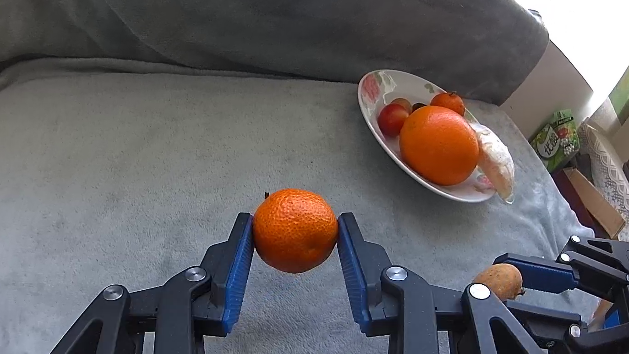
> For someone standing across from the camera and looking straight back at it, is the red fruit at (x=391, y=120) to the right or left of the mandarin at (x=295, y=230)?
Left
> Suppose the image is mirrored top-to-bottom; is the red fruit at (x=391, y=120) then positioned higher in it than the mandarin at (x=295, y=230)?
No
